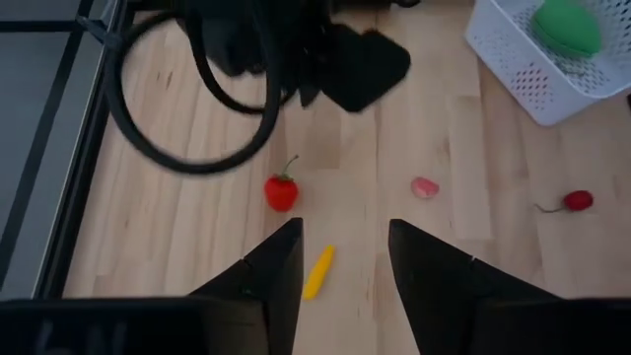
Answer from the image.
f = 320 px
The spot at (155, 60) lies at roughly 49 cm from the camera.
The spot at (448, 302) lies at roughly 7 cm from the camera.
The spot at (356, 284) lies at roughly 37 cm from the camera.
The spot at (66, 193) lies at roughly 42 cm from the camera.
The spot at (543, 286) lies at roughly 35 cm from the camera.
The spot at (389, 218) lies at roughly 39 cm from the camera.
